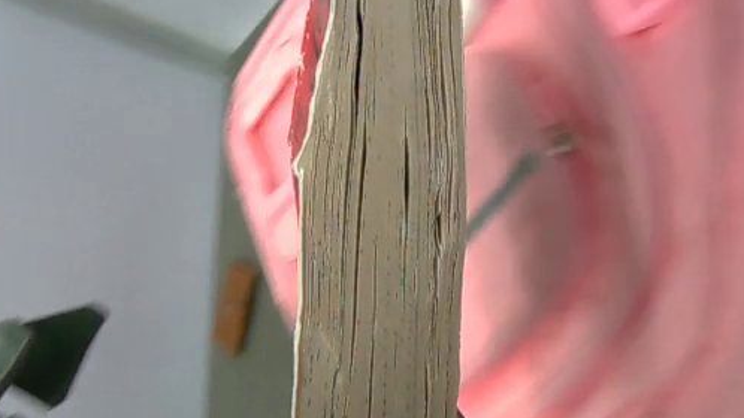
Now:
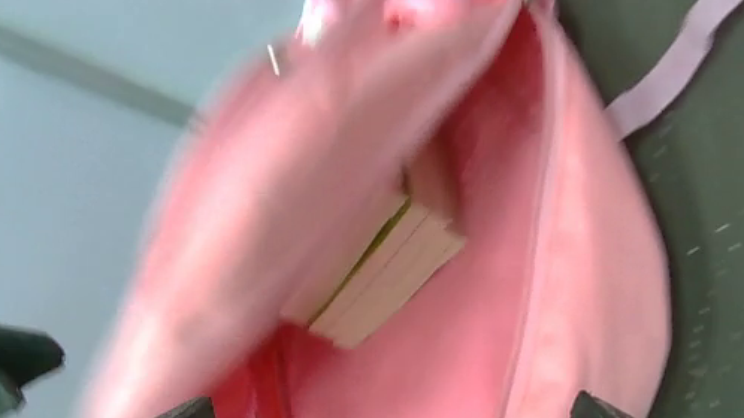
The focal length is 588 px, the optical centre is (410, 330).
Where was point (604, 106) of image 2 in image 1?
hidden
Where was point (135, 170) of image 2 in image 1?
[146, 120]
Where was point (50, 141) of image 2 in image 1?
[56, 92]
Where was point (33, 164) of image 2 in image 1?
[42, 118]
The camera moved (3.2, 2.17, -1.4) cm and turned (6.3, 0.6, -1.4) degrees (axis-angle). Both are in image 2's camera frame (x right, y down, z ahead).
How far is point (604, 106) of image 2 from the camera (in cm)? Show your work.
In image 1: hidden, so can't triangulate
Depth ~ 32.8 cm
